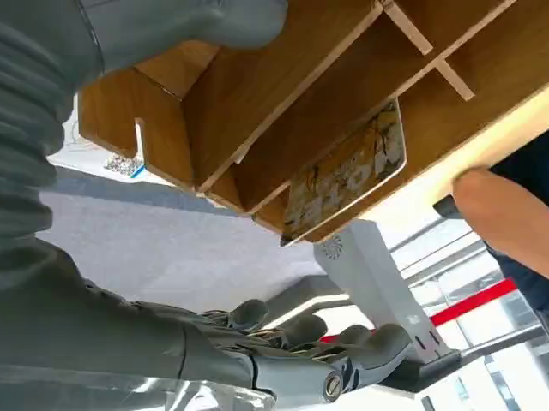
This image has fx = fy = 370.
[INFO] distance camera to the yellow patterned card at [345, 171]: 12.6 centimeters
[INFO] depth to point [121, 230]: 175.6 centimeters
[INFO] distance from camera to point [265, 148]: 16.7 centimeters
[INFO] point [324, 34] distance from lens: 11.9 centimeters
